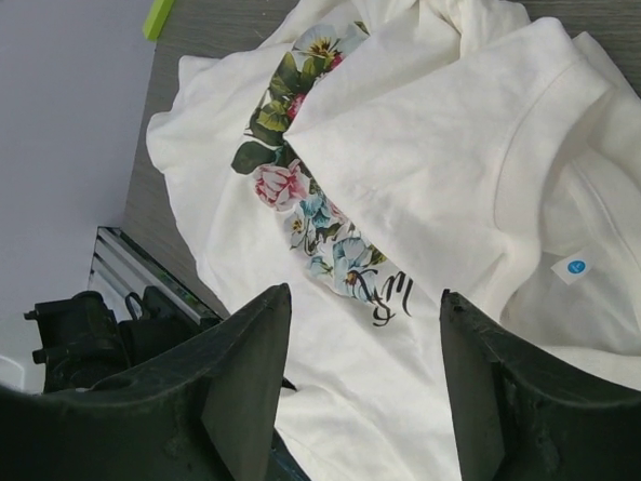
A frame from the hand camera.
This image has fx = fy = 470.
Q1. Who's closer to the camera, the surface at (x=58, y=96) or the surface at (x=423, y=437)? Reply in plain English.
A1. The nearer one is the surface at (x=423, y=437).

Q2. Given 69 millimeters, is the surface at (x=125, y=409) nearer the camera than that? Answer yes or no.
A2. Yes.

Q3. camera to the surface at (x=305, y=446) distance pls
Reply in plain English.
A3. 391 millimeters, roughly.

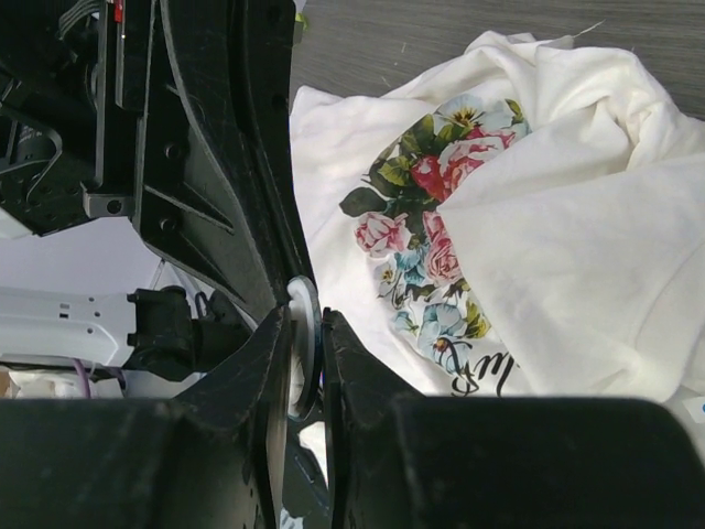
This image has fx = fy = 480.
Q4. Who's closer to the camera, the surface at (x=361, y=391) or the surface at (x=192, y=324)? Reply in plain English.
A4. The nearer one is the surface at (x=361, y=391).

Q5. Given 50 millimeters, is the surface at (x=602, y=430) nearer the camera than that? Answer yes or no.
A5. Yes.

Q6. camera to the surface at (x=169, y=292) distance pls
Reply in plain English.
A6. 513 millimeters, roughly.

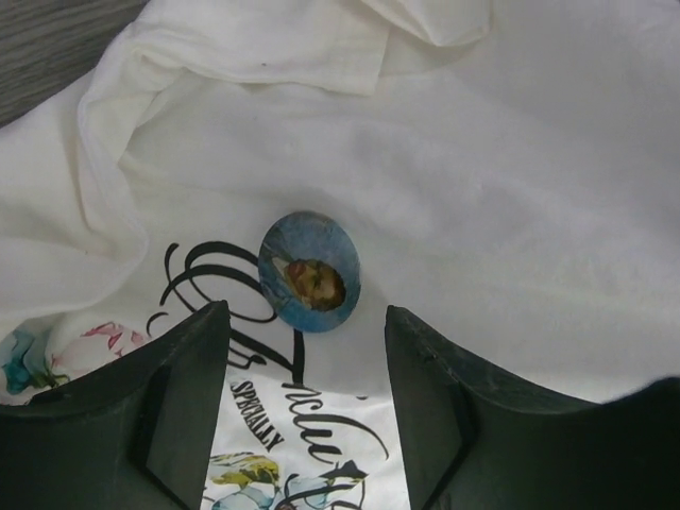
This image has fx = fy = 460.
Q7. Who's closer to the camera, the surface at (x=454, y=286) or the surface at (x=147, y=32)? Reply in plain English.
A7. The nearer one is the surface at (x=147, y=32).

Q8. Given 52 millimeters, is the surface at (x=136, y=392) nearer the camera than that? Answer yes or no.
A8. No.

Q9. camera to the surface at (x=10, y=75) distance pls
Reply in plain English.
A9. 173 millimeters, roughly.

